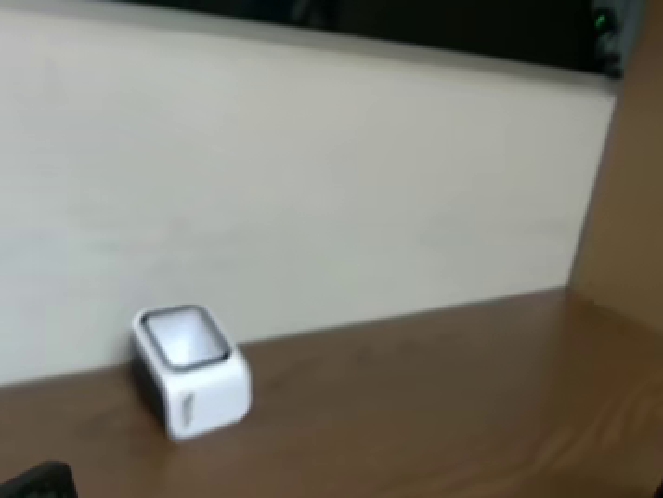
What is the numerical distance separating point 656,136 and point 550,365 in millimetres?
432

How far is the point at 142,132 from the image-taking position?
2.037 feet

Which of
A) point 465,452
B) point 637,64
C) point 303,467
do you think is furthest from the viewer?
point 637,64

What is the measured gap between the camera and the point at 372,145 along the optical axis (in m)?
0.779

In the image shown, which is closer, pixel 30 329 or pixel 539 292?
pixel 30 329

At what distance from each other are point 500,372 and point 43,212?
0.573 metres

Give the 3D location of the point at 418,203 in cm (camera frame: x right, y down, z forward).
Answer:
(12.4, -6.4, 85.4)

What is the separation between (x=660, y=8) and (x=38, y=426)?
1.034m

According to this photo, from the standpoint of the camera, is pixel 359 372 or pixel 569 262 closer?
pixel 359 372

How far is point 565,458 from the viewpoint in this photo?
24.52 inches

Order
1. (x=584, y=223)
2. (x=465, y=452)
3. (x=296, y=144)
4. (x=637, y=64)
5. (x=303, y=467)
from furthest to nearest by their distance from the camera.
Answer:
1. (x=584, y=223)
2. (x=637, y=64)
3. (x=296, y=144)
4. (x=465, y=452)
5. (x=303, y=467)

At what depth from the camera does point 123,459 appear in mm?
544

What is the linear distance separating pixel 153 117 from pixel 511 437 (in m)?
0.508

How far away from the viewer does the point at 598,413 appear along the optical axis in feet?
2.355

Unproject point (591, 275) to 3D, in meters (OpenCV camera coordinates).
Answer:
(0.478, 0.049, 1.081)

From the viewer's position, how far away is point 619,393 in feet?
2.546

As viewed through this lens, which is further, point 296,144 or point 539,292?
point 539,292

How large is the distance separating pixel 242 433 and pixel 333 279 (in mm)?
277

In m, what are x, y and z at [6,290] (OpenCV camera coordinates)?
(-0.318, 0.042, 0.604)

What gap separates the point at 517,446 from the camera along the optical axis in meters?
0.635

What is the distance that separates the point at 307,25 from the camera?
0.711m

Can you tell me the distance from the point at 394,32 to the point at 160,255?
402mm

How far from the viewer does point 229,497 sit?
51.5 cm
